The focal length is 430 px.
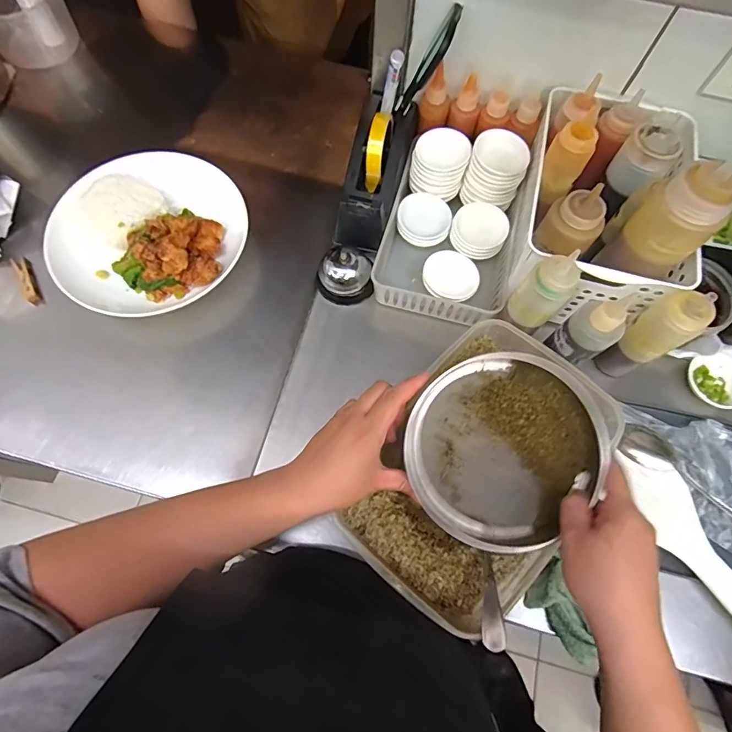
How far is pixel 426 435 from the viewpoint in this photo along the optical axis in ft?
1.390

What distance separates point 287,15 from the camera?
40.47 inches

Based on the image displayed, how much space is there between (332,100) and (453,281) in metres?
0.419

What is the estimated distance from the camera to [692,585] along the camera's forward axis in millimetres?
464

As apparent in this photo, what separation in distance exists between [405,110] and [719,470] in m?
0.583

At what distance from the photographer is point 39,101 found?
0.710 meters

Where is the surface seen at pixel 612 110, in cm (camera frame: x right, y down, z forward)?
(29.1, -30.3, 50.9)

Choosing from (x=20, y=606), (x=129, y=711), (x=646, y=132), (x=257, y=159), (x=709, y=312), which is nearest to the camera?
(x=129, y=711)

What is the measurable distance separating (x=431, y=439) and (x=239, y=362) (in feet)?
0.884

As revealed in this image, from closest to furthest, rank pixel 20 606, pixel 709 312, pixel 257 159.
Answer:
pixel 20 606 < pixel 709 312 < pixel 257 159

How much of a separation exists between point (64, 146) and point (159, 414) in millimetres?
570

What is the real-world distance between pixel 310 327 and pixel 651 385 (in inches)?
17.78

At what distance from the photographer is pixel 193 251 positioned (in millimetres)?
564

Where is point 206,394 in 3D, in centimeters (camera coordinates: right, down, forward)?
(-20.0, 3.6, 53.9)

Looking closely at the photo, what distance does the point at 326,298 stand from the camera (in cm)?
57.7

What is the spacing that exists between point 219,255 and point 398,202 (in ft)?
0.832

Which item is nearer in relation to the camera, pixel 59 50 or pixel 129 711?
pixel 129 711

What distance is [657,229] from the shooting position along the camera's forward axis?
1.331 ft

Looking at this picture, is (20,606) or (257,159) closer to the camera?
(20,606)

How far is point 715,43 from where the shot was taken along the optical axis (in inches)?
17.98

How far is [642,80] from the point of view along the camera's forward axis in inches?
20.01

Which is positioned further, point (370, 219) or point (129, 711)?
point (370, 219)

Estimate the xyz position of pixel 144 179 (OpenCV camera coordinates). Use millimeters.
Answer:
(-314, -265, 609)
